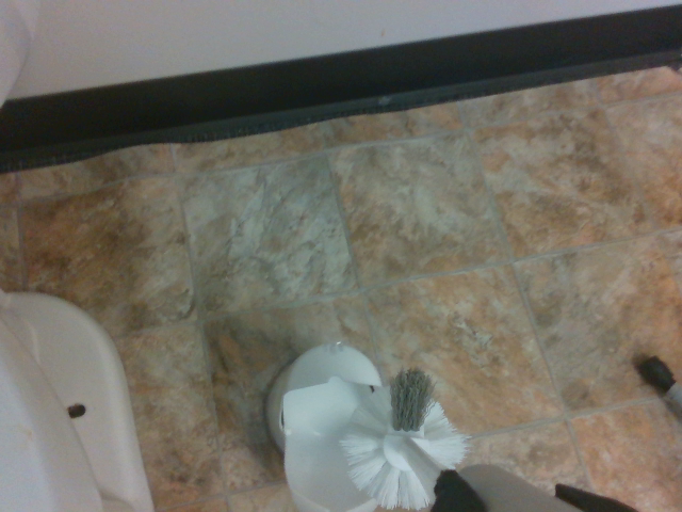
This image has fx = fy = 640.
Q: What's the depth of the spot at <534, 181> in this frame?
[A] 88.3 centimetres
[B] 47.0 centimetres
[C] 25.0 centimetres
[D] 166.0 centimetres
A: A
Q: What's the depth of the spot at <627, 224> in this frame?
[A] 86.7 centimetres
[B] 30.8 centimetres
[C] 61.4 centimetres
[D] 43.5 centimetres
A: A
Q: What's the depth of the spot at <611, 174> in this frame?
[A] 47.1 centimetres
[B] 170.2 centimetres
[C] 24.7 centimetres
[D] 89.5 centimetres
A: D
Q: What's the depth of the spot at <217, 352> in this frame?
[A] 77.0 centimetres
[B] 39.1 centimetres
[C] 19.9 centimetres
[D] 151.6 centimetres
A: A
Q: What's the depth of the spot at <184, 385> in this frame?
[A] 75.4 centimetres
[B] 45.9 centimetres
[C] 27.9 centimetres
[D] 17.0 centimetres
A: A
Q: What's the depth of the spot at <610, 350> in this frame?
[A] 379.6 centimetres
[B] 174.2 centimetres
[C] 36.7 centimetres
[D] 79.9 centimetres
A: D
